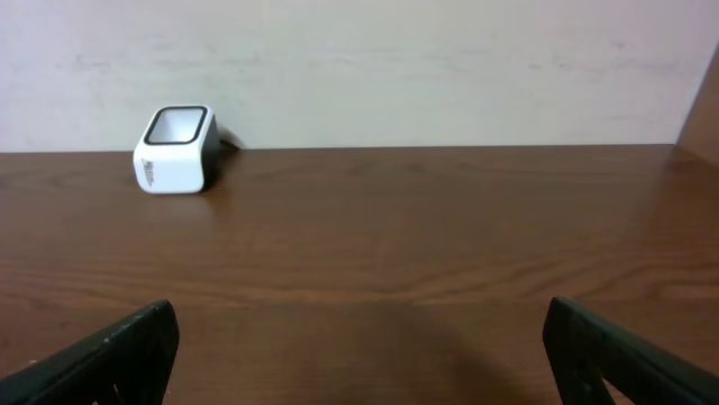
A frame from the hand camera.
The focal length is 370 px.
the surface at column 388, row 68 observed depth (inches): 21.3
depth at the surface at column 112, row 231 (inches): 16.4
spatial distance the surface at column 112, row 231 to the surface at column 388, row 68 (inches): 16.6
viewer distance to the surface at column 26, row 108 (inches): 22.5
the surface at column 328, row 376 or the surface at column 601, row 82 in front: surface at column 328, row 376
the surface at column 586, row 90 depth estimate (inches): 21.9
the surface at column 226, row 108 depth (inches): 22.5
